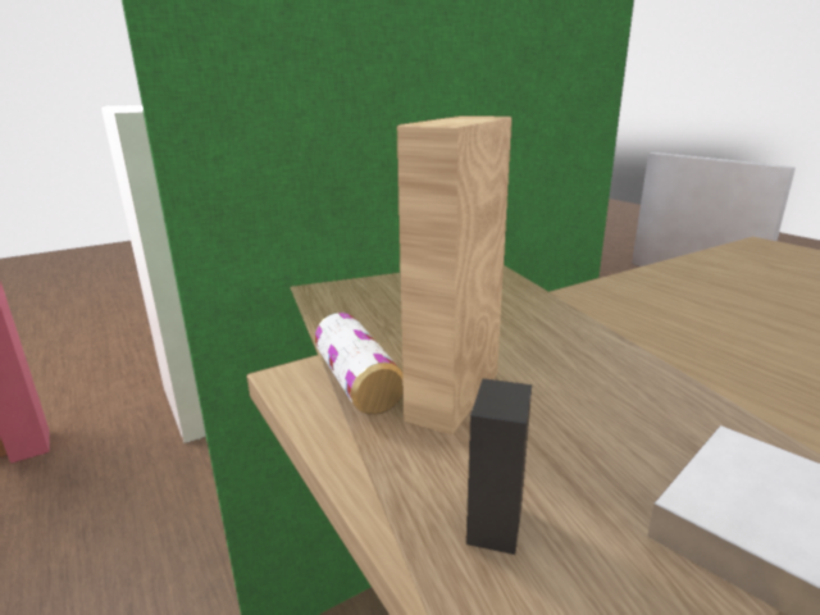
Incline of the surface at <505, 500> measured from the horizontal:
90 degrees
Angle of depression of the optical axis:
23 degrees
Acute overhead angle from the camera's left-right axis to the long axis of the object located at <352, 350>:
66 degrees
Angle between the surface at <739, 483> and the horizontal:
0 degrees
